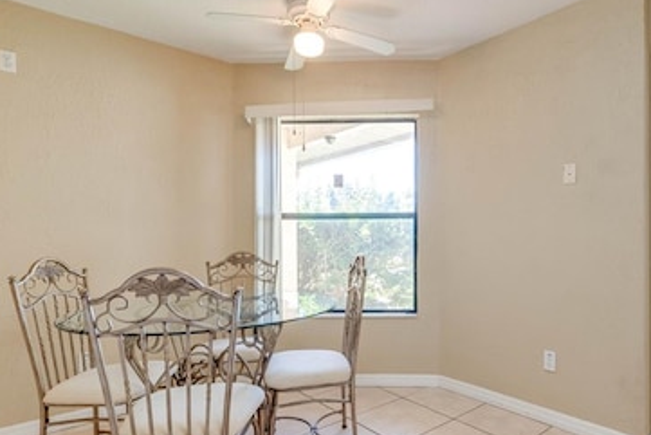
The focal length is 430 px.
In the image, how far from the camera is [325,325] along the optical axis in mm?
3249

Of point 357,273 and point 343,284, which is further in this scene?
point 343,284

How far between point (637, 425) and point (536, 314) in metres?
0.75

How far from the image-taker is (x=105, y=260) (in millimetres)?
2975

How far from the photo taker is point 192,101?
3358 mm

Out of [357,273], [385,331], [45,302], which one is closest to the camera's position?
[357,273]

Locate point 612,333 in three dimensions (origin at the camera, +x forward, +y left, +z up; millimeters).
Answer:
(2012, -1518, -610)

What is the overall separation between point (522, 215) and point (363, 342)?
148cm

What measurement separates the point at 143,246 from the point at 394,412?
1967mm

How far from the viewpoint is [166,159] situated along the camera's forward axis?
128 inches

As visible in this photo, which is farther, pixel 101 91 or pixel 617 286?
pixel 101 91

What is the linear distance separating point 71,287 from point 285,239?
53.1 inches

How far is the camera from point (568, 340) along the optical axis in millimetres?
2210

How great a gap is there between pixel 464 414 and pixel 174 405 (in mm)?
1726

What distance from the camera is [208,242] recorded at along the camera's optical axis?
337cm

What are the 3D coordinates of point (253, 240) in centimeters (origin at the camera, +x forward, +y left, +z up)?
(341, 50, -19)

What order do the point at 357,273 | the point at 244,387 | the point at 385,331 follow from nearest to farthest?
the point at 244,387
the point at 357,273
the point at 385,331

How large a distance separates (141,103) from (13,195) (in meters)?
0.91

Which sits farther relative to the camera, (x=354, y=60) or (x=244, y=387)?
(x=354, y=60)

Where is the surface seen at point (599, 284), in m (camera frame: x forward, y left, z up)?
(2.08, -1.48, -0.36)

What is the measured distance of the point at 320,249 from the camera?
3396mm

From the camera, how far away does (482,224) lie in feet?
9.07

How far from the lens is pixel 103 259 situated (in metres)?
2.97
